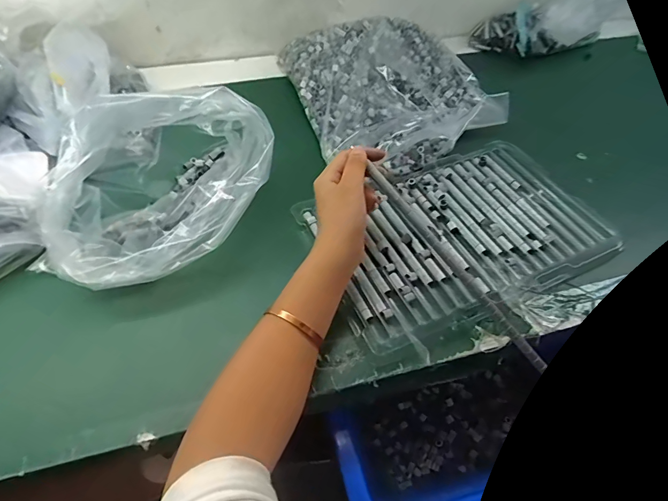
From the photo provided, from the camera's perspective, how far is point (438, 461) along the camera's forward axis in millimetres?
470

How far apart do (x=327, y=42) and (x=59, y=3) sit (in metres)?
0.334

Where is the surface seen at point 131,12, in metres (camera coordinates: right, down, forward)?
(-0.292, -0.343, 0.584)

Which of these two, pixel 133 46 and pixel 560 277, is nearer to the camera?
pixel 560 277

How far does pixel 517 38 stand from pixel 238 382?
0.741 m

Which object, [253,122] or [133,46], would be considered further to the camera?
[133,46]

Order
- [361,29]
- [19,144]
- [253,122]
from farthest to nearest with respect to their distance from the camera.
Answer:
[361,29] → [19,144] → [253,122]

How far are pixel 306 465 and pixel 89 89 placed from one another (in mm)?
506

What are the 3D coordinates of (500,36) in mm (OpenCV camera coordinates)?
(295, -379, 719)

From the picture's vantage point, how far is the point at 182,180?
18.48 inches

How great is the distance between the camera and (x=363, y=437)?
48.7 cm

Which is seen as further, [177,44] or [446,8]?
[446,8]

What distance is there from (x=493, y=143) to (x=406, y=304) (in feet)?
0.951

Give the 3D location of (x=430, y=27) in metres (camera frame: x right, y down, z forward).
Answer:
(0.245, -0.566, 1.030)

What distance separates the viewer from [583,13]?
660 millimetres

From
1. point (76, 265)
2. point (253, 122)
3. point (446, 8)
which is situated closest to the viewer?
point (76, 265)

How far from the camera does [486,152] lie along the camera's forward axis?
53.1cm

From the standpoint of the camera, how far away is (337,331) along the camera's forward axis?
373mm

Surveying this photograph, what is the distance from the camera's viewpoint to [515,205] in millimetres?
472

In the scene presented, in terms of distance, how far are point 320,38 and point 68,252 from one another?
455 mm

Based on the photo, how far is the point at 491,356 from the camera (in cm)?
36.6

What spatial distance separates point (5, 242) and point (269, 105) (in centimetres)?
36.8

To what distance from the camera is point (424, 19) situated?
973 mm
